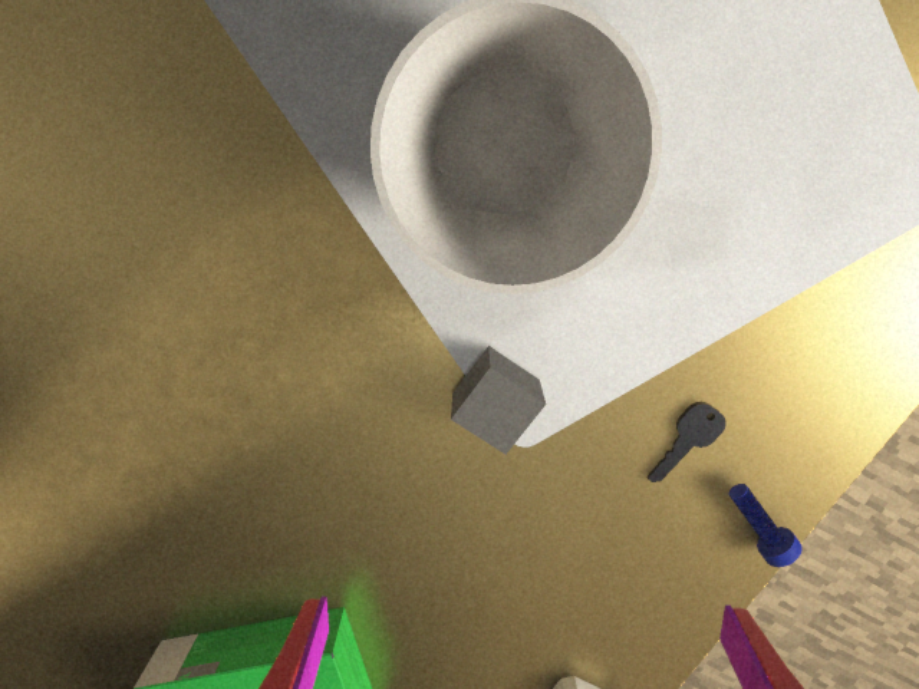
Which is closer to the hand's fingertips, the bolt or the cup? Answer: cup
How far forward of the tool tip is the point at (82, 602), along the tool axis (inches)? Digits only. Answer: 7.9
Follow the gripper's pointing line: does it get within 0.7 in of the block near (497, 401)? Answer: no
